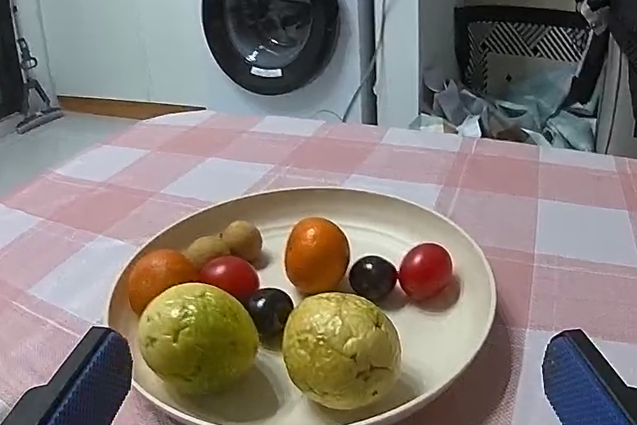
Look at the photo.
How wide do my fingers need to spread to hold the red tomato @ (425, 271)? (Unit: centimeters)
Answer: 3.1 centimeters
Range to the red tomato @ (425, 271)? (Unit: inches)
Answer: 9.9 inches
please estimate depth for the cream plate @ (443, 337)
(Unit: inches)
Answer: 9.1 inches
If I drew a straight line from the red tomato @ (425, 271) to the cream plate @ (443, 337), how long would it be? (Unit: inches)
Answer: 1.4 inches
